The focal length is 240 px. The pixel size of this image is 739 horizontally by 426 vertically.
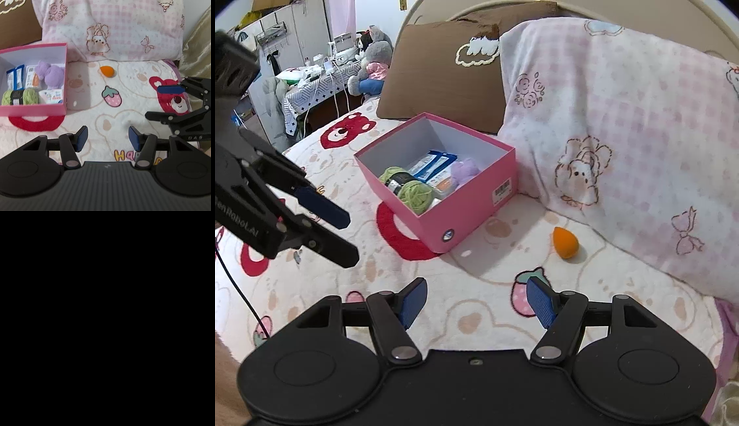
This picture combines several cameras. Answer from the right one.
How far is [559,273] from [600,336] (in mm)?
119

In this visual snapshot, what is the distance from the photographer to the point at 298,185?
6.46 inches

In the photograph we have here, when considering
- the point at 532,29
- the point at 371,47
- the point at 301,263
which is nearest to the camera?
the point at 532,29

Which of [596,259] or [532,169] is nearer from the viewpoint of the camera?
[596,259]

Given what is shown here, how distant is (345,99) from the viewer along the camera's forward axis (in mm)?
1171

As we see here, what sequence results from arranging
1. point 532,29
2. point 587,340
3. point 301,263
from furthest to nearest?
1. point 301,263
2. point 532,29
3. point 587,340

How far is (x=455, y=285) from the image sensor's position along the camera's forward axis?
1.221ft

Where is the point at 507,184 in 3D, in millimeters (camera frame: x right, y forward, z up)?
(58, 436, 75)

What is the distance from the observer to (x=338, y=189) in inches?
22.22

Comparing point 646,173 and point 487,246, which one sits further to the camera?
point 487,246

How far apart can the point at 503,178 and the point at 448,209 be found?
120 millimetres

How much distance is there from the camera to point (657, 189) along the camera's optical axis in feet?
0.962

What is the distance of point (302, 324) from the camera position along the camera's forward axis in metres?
0.061

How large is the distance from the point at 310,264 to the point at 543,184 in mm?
486

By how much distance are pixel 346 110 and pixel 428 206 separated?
1210 millimetres

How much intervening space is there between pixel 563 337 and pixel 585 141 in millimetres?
369

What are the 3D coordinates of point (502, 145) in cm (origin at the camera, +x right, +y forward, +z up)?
(4.6, 41.5, 14.2)

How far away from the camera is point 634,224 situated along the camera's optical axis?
0.332 meters

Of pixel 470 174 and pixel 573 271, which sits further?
pixel 470 174

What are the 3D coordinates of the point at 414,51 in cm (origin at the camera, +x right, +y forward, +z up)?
(-20.3, 63.8, 57.8)

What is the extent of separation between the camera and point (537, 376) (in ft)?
0.157

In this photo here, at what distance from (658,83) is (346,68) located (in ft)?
4.979

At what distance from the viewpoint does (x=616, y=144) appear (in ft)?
1.081
